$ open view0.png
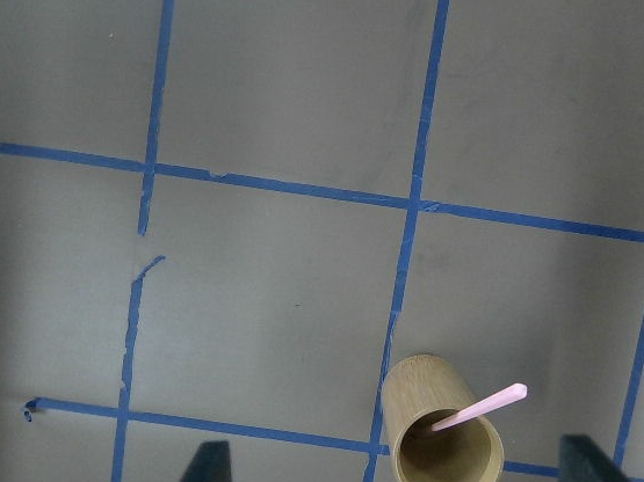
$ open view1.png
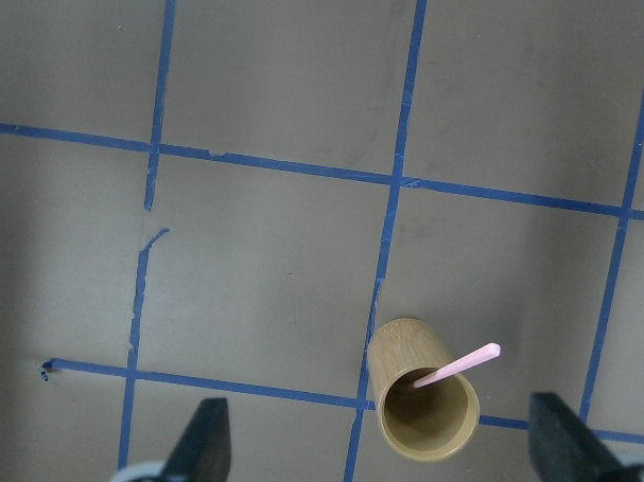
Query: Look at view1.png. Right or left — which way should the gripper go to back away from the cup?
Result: left
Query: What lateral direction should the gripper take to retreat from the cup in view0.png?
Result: left
